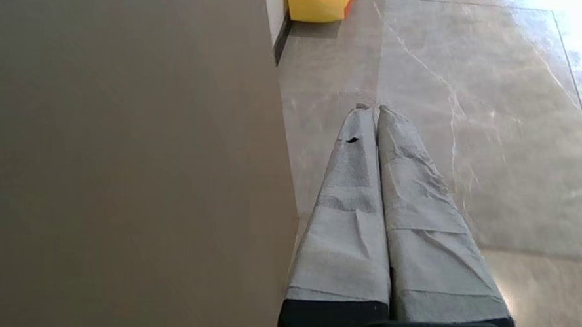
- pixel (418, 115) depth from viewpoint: 1.004 m
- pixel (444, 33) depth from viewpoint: 1.175 m
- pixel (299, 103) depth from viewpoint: 1.053 m
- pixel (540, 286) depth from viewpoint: 0.727 m
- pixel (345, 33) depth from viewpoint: 1.208 m
